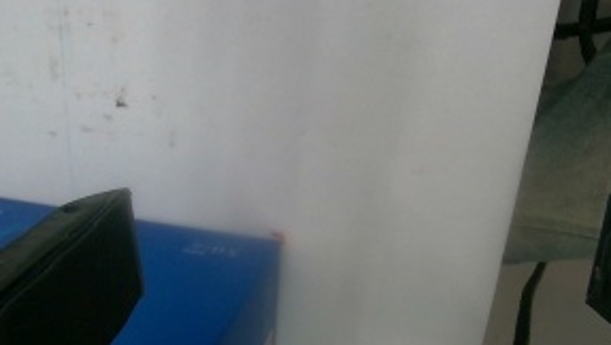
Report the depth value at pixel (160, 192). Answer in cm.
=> 31.7cm
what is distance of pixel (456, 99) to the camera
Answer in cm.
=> 26.7cm
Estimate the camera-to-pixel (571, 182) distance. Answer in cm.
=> 39.7cm
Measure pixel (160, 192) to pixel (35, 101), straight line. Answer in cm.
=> 10.5cm
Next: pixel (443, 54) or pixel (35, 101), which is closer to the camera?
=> pixel (443, 54)
